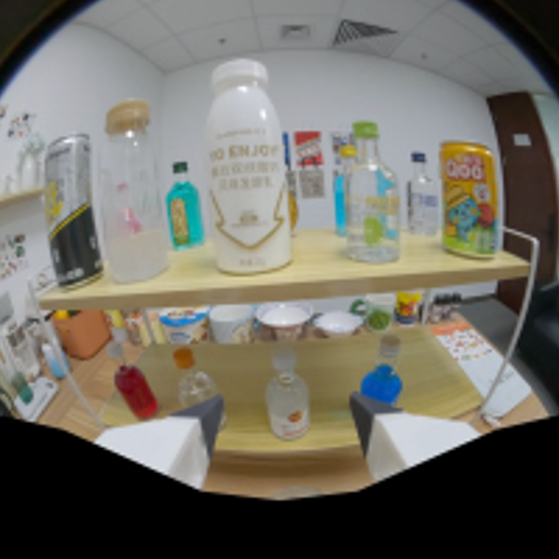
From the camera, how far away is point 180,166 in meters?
0.24

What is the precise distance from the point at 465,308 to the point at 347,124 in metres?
2.13

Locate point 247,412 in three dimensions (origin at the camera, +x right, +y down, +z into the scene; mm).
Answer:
(-36, 147, 241)

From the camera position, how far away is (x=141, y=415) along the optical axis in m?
0.21

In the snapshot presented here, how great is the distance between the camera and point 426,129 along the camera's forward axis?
1.59 metres

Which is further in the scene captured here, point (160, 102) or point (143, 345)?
point (160, 102)

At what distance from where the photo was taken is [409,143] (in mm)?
1659

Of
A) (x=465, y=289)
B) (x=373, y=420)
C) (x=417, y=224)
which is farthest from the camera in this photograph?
(x=465, y=289)

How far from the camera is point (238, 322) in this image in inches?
23.12

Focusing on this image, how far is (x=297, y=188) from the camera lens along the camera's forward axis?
183.4cm

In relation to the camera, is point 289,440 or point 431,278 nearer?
point 431,278

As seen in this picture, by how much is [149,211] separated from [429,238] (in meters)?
0.26

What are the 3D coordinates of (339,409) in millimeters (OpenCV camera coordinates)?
(65, 141, 233)

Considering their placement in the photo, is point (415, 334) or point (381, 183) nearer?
point (381, 183)

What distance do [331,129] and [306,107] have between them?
0.28m

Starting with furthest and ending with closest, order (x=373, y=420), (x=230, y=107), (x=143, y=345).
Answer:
(x=143, y=345) → (x=230, y=107) → (x=373, y=420)

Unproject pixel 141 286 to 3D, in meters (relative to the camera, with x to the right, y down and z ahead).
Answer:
(-0.095, 0.005, 0.148)

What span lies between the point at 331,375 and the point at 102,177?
32.0 centimetres

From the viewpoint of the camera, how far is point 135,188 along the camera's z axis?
0.463 ft

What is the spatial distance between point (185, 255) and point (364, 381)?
207mm

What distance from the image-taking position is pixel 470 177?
125 millimetres

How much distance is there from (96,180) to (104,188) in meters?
1.32

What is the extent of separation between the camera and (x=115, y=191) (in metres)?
0.14
